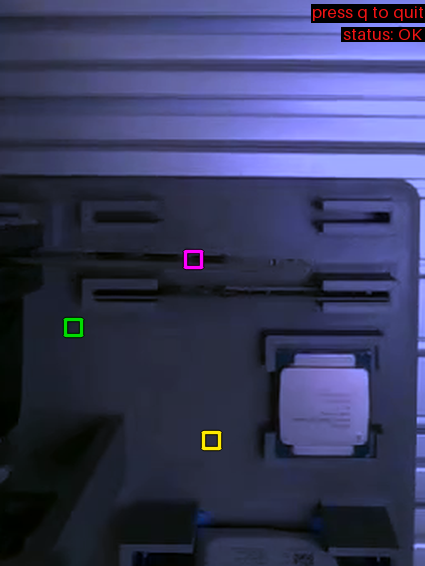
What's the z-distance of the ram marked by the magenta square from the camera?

Approx. 31.8 centimetres

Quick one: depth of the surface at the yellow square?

Approx. 33.5 centimetres

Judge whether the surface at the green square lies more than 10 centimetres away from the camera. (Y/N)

Y

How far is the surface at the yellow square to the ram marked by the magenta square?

Approx. 9.1 centimetres

